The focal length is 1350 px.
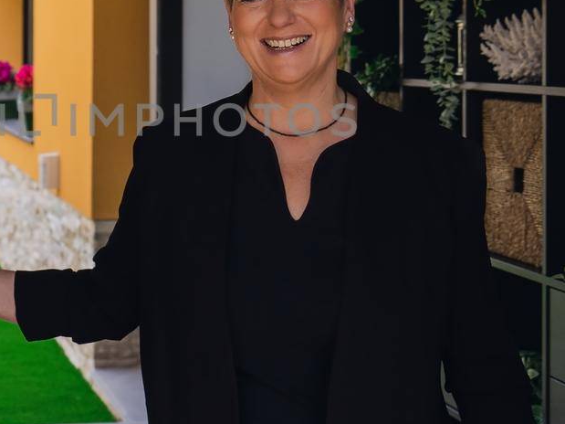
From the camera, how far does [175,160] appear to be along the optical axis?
76.6 inches

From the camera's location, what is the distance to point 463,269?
1920mm

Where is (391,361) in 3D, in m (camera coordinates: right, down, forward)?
(0.14, 0.20, 1.85)

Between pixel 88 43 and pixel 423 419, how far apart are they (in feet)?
14.7

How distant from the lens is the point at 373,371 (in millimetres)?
1832

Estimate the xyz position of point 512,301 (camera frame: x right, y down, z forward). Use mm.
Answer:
(558, 215, 3411)

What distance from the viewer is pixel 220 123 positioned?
2003mm

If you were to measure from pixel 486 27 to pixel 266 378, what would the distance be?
1.69 meters

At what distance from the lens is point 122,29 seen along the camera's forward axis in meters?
6.06

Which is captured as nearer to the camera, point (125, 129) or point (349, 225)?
point (349, 225)

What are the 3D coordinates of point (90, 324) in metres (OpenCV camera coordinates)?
(-0.28, 0.17, 1.98)

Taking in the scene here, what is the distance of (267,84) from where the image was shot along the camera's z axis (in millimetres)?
1968

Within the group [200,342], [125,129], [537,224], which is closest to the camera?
[200,342]

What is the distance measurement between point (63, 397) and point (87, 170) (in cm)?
102

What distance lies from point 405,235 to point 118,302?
1.43 ft

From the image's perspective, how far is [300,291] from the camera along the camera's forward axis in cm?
187

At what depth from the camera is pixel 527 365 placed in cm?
328

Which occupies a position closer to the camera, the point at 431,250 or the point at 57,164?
the point at 431,250

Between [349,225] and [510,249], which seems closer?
[349,225]

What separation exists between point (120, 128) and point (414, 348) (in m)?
4.03

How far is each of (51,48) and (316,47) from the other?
19.0 feet

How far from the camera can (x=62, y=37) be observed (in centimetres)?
699

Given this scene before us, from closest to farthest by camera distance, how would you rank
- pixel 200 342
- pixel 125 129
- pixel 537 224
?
pixel 200 342 < pixel 537 224 < pixel 125 129
